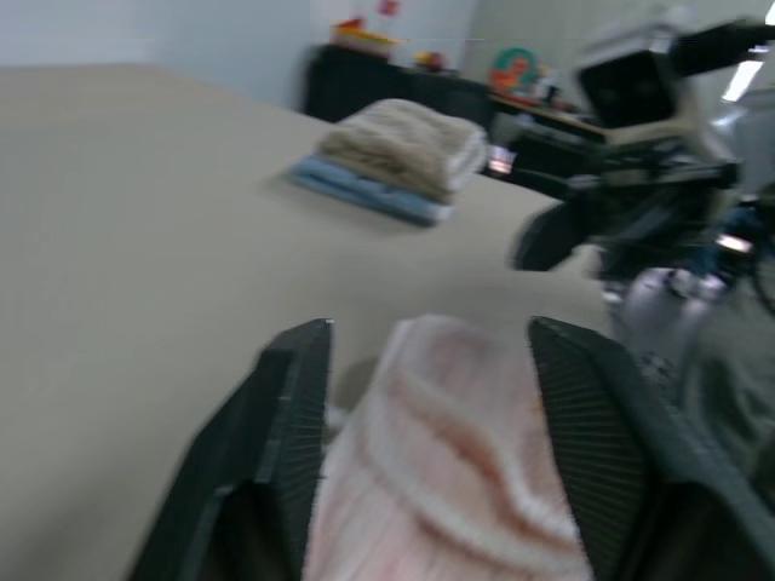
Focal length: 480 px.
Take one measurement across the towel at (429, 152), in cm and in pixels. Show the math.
Real size ≈ 16.2 cm
Endpoints: (339, 123), (479, 169)
Size in pixels = √((479 − 339)² + (169 − 123)²) = 147 px
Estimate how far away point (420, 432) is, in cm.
23.1
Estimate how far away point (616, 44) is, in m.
0.21
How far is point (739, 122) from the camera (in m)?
0.26
